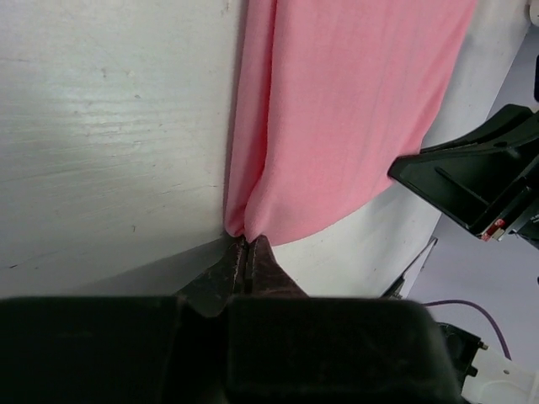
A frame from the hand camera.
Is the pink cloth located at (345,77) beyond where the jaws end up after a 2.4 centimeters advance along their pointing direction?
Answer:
Yes.
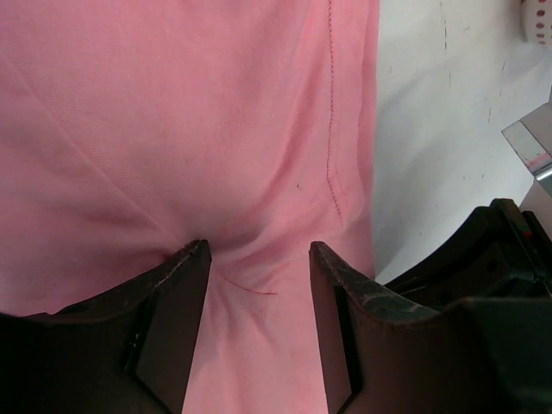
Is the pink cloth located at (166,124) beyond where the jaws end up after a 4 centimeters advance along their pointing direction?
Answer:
No.
